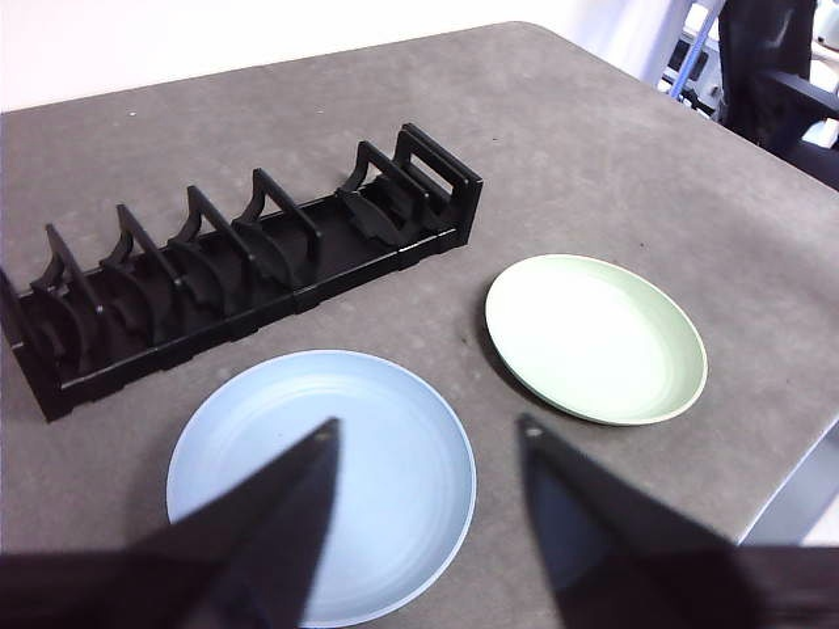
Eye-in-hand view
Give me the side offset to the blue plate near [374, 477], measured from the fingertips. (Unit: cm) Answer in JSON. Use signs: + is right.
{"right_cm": -3.9}
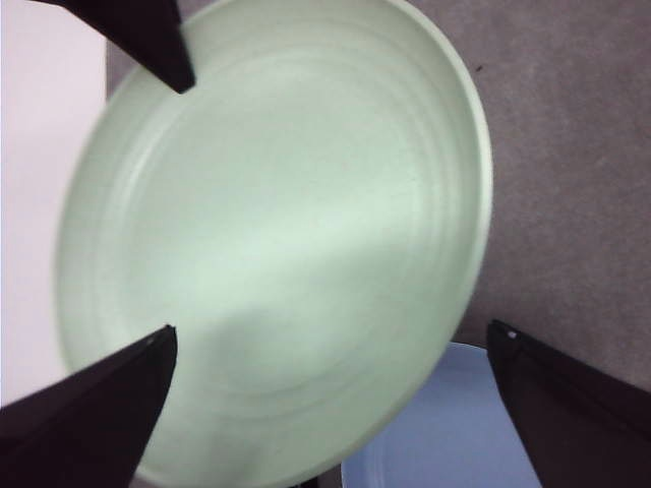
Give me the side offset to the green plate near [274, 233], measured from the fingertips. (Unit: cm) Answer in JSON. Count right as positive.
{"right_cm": -2.4}
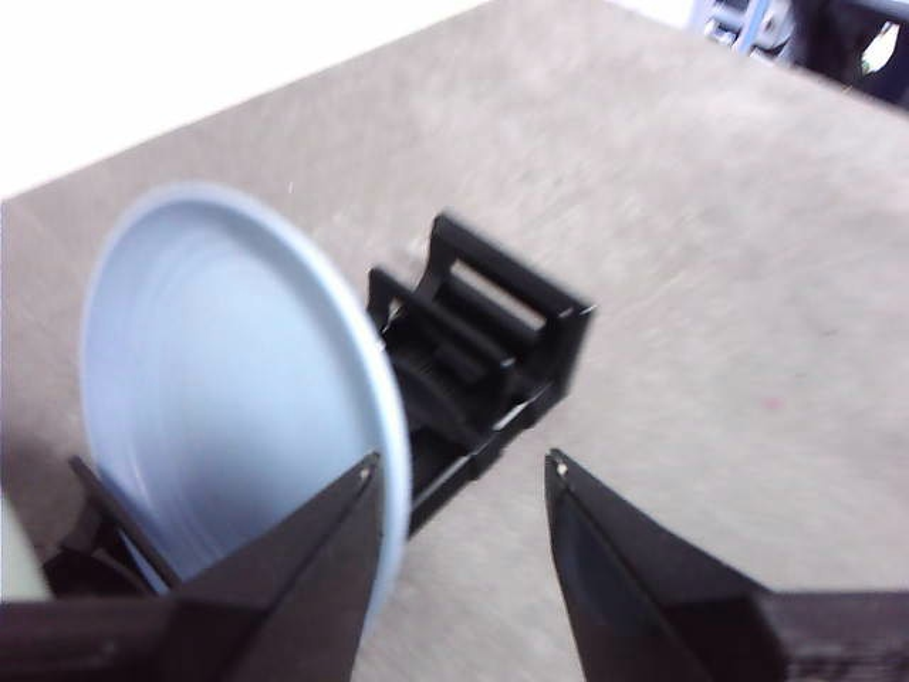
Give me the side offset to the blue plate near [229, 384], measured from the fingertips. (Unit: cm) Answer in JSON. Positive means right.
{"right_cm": -10.2}
